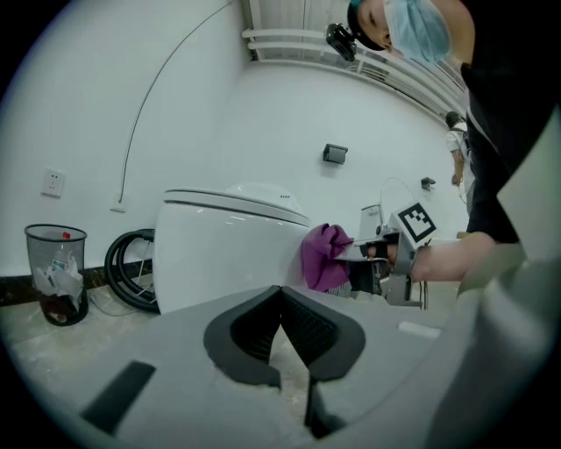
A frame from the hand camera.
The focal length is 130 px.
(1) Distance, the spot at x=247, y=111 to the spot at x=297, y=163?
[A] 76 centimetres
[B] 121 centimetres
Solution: A
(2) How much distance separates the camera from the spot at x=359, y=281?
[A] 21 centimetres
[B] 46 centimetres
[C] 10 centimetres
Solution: A
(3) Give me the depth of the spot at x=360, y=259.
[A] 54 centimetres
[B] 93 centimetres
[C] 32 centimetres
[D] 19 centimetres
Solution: D
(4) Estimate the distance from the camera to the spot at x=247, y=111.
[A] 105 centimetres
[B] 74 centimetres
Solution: A
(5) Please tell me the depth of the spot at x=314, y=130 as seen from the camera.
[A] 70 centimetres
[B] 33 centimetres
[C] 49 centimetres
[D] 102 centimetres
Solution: D
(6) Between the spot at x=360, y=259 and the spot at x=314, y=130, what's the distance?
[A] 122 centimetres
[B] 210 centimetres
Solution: A
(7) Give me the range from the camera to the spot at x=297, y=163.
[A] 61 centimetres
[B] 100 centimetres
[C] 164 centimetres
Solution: B
